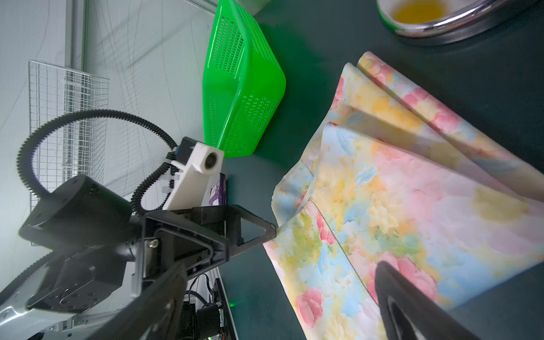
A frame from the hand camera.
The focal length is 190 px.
Q: Of the right or left border of the picture, which does the cloth at 403,189 sit away from?
A: left
Q: For someone looking through this camera's viewfinder, is the cloth at 403,189 on their left or right?
A: right
